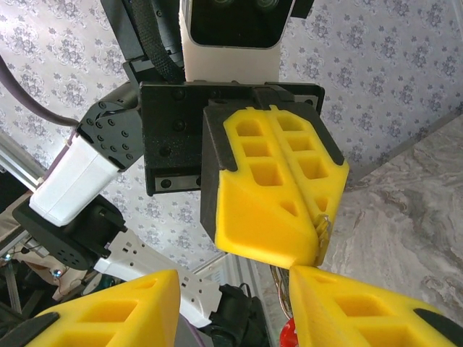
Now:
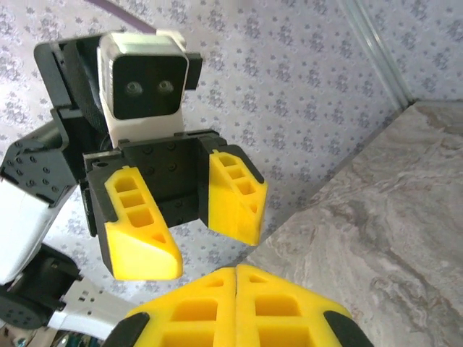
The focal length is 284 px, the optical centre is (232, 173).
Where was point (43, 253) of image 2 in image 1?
[94, 201]
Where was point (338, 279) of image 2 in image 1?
[382, 269]
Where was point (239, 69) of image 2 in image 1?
[306, 27]
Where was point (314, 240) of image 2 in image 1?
[359, 224]
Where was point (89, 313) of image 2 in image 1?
[131, 264]
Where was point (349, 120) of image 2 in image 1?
[418, 100]
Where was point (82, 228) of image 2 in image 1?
[124, 177]
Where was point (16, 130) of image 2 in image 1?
[70, 70]
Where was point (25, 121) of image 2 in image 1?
[79, 62]
